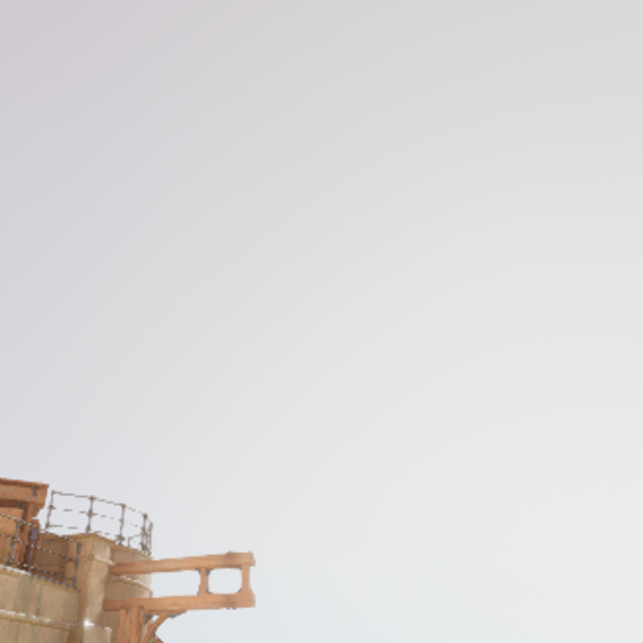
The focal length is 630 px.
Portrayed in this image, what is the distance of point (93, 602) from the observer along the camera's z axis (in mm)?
14363

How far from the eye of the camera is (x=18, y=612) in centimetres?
1229

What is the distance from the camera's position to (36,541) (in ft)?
47.4

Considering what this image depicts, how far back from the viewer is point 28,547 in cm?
1431

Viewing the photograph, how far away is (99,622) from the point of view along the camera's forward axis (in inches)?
571

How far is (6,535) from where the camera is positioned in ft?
44.0

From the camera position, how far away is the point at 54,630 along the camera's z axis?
13.3 metres
